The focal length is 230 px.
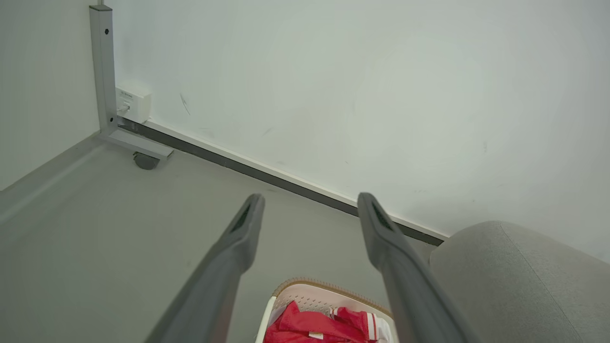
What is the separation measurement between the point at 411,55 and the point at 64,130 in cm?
83.6

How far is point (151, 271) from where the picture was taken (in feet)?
1.595

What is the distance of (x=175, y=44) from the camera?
23.97 inches

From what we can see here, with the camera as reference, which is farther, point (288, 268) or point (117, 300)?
point (288, 268)

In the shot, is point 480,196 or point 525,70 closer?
point 525,70

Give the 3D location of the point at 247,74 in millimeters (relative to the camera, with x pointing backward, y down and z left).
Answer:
(-640, -299, 162)

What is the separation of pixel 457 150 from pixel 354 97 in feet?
1.204

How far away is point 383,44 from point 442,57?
153 millimetres

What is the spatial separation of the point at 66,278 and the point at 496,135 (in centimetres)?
109.9

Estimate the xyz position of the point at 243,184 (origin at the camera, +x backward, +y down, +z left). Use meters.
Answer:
(-0.795, 0.008, 0.210)

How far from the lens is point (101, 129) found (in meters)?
0.605

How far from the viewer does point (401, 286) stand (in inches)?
2.65

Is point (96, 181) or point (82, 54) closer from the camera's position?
point (82, 54)

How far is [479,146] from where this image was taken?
0.700 metres

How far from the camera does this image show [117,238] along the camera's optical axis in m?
0.505

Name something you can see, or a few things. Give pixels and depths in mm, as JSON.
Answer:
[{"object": "basket", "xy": [305, 290], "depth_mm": 458}, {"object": "seat", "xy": [514, 271], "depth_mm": 480}, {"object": "clothing", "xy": [310, 323], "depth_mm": 433}]

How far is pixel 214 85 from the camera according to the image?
66.5 centimetres

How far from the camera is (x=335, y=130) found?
2.339 feet
